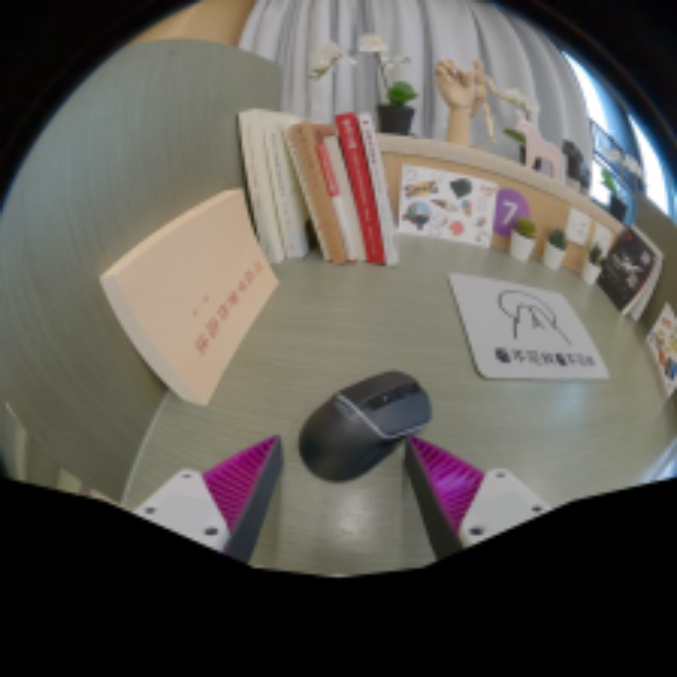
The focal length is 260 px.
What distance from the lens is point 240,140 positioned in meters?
0.274

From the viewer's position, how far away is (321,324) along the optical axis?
11.83 inches

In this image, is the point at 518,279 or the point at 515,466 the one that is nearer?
the point at 515,466

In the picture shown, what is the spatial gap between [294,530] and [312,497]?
30mm

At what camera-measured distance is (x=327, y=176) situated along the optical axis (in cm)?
31.5

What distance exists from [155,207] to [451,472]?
0.295 metres

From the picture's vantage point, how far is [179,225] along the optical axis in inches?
7.42

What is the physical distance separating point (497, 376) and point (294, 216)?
1.138 feet

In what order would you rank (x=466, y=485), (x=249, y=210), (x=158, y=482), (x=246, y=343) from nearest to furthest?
(x=466, y=485) < (x=158, y=482) < (x=246, y=343) < (x=249, y=210)

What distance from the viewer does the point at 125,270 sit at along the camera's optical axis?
0.447 ft

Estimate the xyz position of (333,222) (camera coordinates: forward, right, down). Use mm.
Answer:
(358, -7, -167)

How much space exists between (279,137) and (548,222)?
58.0cm

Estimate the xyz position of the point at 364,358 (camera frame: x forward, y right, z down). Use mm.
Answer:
(262, 25, 20)

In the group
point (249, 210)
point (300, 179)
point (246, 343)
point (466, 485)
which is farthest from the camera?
point (249, 210)

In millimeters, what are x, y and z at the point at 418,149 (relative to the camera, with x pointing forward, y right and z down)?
(393, 152, -360)

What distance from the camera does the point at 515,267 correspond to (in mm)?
419

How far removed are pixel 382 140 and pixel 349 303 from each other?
0.345 m

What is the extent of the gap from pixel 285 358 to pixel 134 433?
0.175m

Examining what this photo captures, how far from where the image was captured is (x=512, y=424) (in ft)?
0.644

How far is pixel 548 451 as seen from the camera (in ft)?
0.548

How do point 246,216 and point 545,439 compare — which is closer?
point 545,439

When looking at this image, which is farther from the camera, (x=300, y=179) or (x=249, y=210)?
(x=249, y=210)

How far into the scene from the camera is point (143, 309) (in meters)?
0.158
